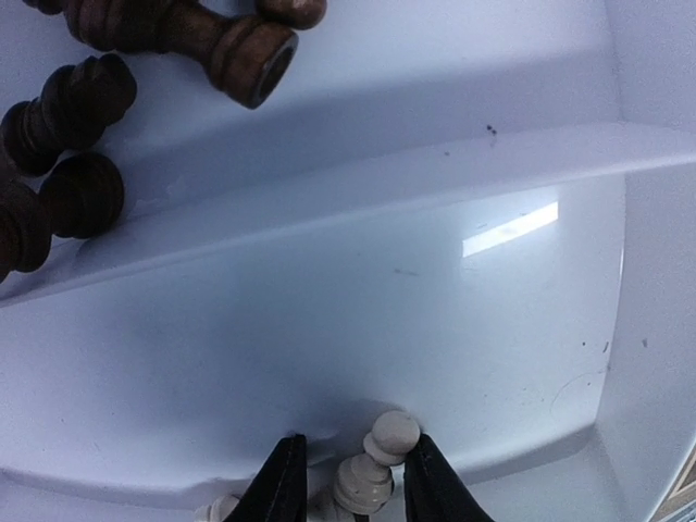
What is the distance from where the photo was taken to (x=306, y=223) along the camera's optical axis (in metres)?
0.068

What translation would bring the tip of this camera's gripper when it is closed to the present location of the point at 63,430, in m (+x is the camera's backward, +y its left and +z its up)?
(0.000, 0.096, -0.005)

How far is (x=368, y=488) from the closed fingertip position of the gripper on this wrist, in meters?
0.014

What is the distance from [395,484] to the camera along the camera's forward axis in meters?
0.093

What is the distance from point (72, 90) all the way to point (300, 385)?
3.21 inches

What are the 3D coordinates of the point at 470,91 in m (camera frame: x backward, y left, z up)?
(-0.074, -0.026, 0.036)

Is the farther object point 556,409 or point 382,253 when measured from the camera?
point 556,409

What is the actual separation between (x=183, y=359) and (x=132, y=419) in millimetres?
33

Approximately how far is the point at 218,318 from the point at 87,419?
2.58 inches

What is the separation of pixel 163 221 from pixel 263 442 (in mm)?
60

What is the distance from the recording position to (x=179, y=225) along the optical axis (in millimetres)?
75

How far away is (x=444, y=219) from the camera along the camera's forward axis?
0.237 feet

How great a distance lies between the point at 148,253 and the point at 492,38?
3.34 inches

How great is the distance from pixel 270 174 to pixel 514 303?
6.1 centimetres

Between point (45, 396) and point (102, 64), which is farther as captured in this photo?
point (45, 396)

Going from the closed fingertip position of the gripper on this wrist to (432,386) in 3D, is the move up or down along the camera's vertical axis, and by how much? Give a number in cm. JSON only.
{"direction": "up", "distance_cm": 2.2}

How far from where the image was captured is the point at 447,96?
0.245ft

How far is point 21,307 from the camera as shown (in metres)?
0.078

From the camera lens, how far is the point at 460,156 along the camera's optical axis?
0.076 meters

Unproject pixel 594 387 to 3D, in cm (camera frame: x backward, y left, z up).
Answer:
(-9.4, -7.2, -3.7)

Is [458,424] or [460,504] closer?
[460,504]

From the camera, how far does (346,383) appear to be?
84 millimetres

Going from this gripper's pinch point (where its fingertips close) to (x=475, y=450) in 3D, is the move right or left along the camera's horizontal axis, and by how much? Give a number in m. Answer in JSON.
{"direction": "right", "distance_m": 0.035}

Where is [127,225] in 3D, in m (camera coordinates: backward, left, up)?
(-0.080, 0.052, 0.008)

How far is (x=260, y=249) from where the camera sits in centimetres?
7.1
